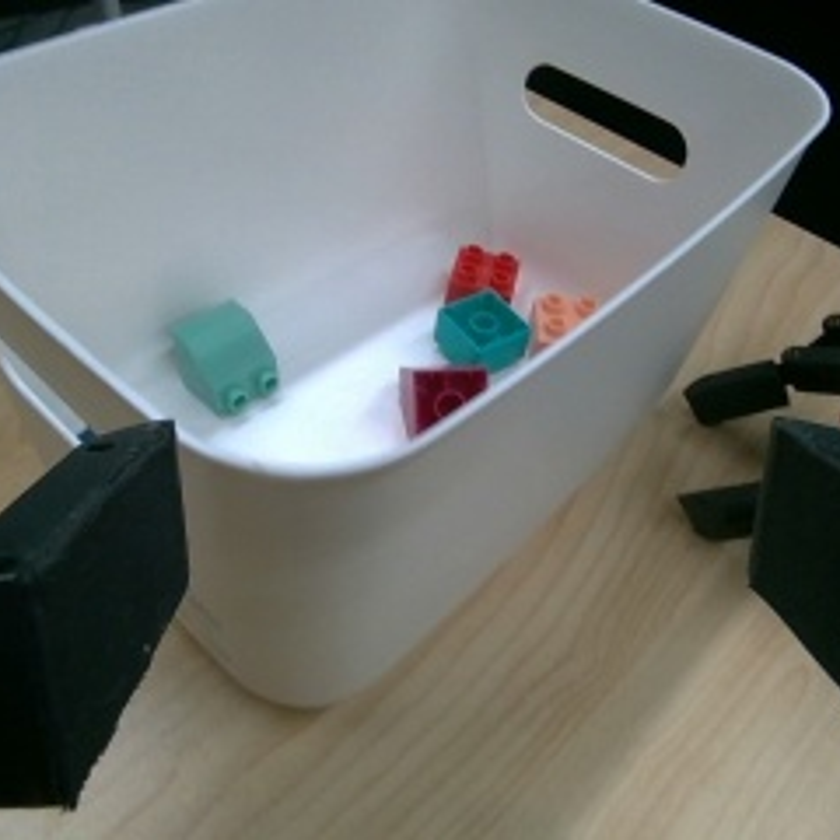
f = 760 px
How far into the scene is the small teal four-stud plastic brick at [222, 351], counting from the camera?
30.8 cm
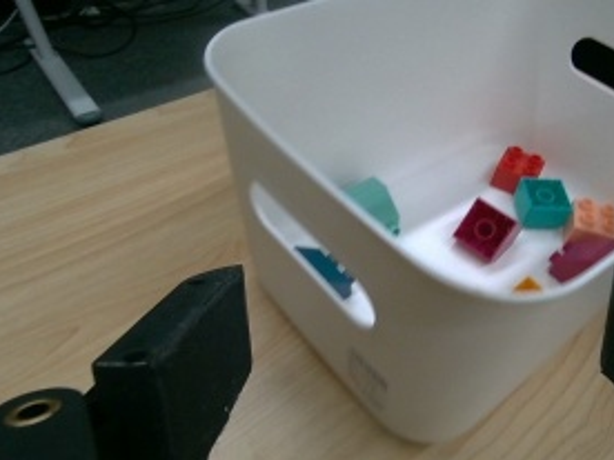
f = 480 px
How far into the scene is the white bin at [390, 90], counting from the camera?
30.2 cm
